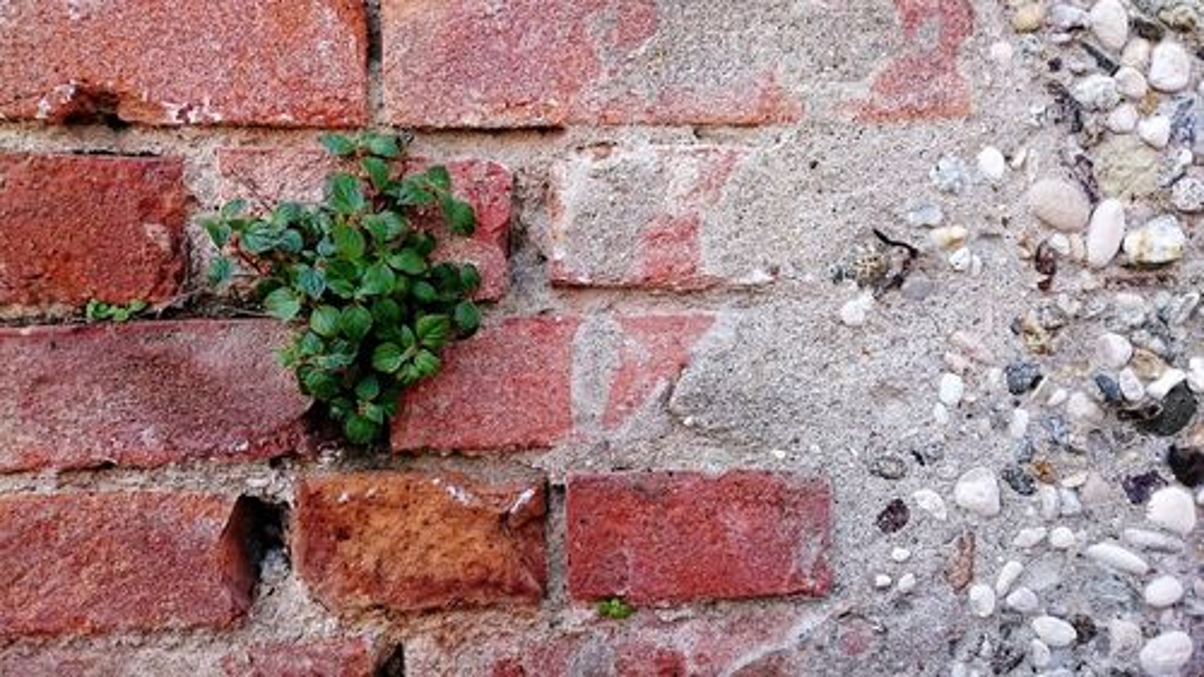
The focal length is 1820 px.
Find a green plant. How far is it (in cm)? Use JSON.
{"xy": [357, 278], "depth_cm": 78.6}
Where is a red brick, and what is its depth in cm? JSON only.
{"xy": [311, 179], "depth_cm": 81.5}
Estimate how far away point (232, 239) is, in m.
0.808
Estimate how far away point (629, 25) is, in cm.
82.4
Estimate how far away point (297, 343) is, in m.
0.798
